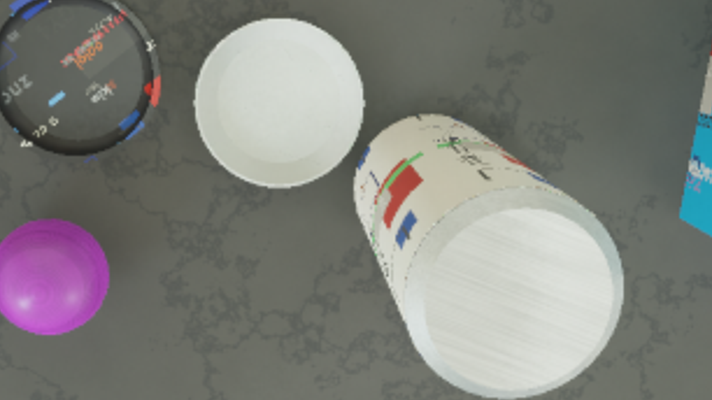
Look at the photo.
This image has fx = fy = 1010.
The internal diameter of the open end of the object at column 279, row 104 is 0.056m.
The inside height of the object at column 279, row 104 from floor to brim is 0.007m.
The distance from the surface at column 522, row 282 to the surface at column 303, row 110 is 0.141m.
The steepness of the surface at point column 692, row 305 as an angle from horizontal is 0 deg.
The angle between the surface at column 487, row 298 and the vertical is 90 deg.
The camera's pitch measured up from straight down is 14 deg.
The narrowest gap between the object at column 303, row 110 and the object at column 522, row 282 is 0.006m.
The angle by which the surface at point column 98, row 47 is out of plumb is 90 deg.
